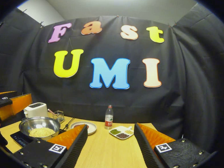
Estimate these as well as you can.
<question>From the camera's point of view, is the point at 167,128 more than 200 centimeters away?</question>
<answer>Nope</answer>
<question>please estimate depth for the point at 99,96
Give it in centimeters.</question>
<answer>79.3</answer>
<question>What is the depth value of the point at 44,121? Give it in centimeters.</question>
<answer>43.7</answer>
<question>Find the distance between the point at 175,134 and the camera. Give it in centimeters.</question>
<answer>63.1</answer>
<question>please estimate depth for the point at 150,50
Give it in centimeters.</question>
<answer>78.0</answer>
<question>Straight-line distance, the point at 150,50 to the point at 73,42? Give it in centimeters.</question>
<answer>79.4</answer>
